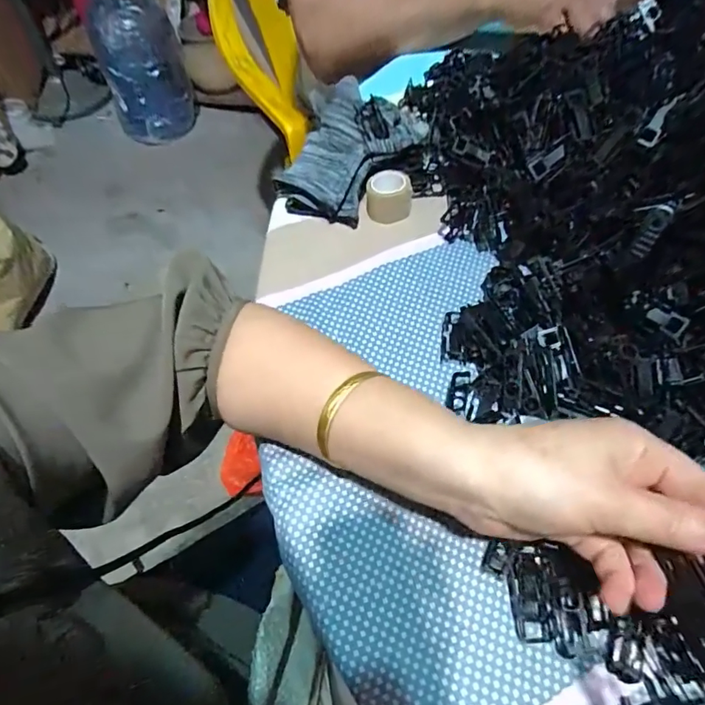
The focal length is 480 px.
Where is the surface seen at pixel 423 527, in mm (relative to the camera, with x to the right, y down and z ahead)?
(42, 104, 268)

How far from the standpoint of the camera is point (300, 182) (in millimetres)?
444

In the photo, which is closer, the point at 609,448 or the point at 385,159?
the point at 609,448

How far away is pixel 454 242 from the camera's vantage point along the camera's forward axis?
0.42 meters

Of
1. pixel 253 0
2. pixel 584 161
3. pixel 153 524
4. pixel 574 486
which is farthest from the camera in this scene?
pixel 253 0

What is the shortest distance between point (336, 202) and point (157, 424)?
0.26 m

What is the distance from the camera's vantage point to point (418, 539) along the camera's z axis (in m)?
0.26

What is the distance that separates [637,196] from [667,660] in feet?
0.95

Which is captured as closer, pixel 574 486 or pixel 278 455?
pixel 574 486

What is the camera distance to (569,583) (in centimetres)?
24.4

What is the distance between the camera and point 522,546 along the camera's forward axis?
259mm

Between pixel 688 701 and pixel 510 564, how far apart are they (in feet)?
0.33

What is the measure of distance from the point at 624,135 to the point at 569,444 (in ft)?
0.91

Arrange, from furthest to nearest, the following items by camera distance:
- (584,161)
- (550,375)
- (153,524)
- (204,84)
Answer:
(204,84)
(153,524)
(584,161)
(550,375)

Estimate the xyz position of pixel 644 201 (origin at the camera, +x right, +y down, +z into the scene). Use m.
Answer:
(0.198, -0.099, 0.337)

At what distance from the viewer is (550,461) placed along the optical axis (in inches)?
7.15

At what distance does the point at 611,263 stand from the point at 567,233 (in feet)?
0.17

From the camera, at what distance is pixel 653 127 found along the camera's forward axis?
0.35 m

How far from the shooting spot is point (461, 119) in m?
0.43

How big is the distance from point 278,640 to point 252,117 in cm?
238.0

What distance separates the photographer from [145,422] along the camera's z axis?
0.805 feet

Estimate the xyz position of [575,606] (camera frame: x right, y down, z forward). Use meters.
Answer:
(0.121, 0.138, 0.238)
